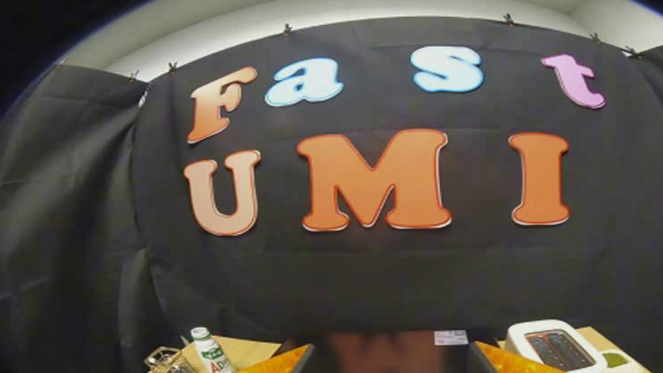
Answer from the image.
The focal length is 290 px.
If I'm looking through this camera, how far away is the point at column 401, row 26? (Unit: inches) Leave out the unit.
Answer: 33.0
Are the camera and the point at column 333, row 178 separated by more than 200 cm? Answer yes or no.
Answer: No.
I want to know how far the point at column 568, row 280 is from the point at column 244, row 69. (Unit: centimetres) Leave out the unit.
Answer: 132.6
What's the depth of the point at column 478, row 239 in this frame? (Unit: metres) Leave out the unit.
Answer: 0.687
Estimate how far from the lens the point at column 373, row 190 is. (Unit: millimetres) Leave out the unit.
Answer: 780
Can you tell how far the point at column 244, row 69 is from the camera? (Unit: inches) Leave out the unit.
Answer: 38.7
